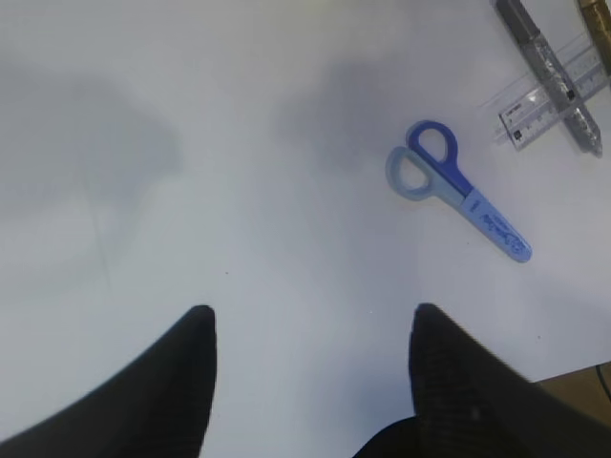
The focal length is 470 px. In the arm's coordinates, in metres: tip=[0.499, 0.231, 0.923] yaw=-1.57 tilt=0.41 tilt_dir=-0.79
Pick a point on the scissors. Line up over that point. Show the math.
Scissors: pixel (446, 181)
Going straight down, the gripper lands at: (230, 247)
Offset right in the picture ~ 0.136 m
Offset up in the picture ~ 0.038 m
Picture right, in the arm's axes = (cos(yaw), sin(yaw)) = (cos(-1.57), sin(-1.57)) = (0.001, -1.000)
Picture up, in the arm's axes = (-sin(yaw), cos(yaw)) = (1.000, 0.001)
Move = offset right * picture right + offset up * picture up = 0.136 * (0.001, -1.000) + 0.038 * (1.000, 0.001) = (0.038, -0.136) m
Goal = tip + move = (0.499, 0.231) + (0.038, -0.136) = (0.537, 0.095) m
Distance to move = sqrt(0.038**2 + (-0.136)**2) = 0.141 m
Lined up to begin with (within 0.02 m)? 0.141 >= 0.02, so no
